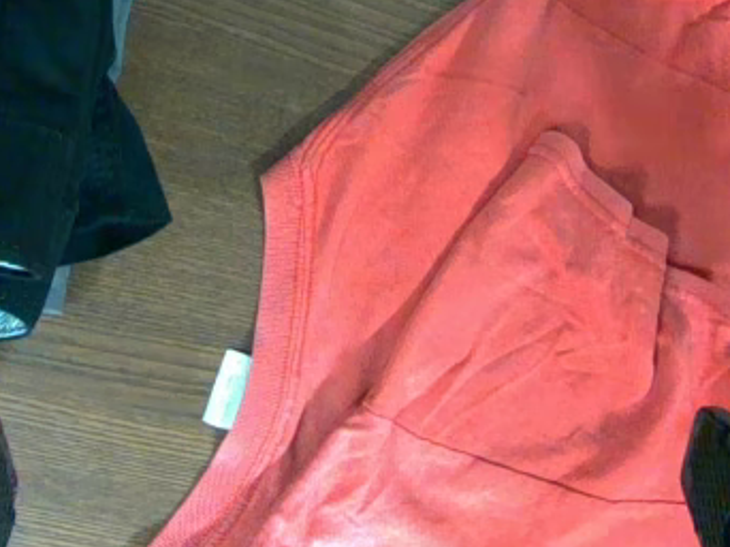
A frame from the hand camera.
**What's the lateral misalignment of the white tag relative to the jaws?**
6 centimeters to the left

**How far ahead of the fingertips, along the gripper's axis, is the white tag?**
About 17 centimeters

